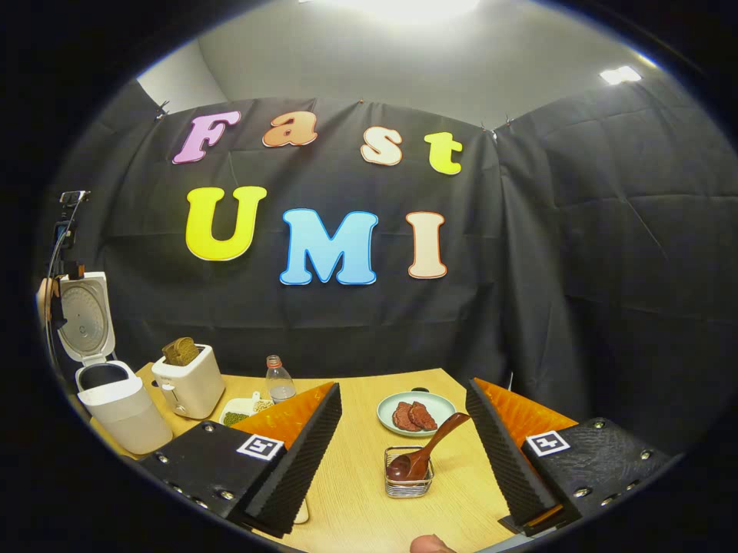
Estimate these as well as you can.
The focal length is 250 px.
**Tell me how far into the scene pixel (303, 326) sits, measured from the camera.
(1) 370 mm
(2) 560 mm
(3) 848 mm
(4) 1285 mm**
3

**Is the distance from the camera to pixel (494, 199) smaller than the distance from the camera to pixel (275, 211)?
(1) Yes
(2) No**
2

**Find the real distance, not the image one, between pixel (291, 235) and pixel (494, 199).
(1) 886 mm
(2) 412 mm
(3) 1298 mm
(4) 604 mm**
1

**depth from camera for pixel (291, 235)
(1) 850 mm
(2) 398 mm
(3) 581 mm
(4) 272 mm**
1

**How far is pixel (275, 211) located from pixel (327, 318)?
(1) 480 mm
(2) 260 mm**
1

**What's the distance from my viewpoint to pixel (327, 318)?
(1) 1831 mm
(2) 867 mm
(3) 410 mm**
2

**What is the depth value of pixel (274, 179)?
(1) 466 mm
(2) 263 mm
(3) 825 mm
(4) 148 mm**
3

